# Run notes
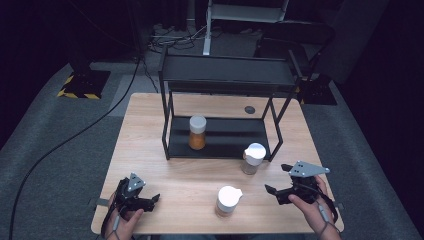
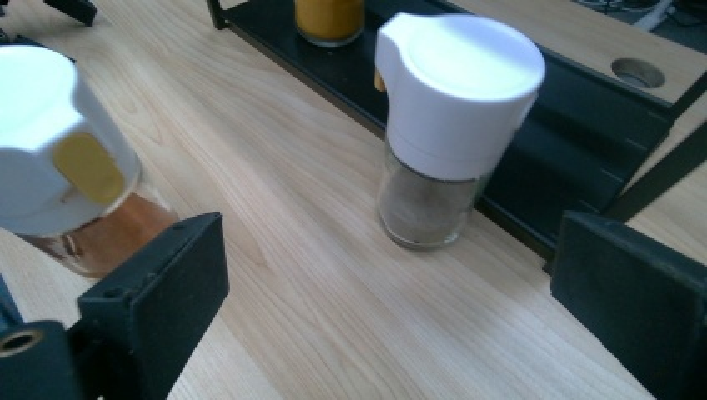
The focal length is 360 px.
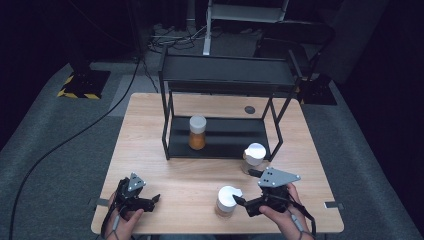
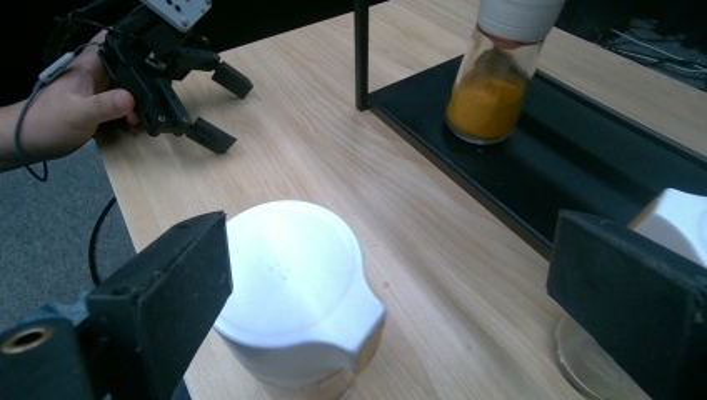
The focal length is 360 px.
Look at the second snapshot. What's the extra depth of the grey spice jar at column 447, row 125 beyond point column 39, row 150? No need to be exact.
3 centimetres
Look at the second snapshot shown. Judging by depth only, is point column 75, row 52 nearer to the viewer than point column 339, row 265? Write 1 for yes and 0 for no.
0
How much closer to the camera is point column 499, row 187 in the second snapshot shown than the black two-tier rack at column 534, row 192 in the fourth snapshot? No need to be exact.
5 centimetres
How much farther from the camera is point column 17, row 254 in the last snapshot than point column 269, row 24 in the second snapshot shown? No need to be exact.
62 centimetres
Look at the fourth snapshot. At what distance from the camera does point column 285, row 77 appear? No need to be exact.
44 centimetres
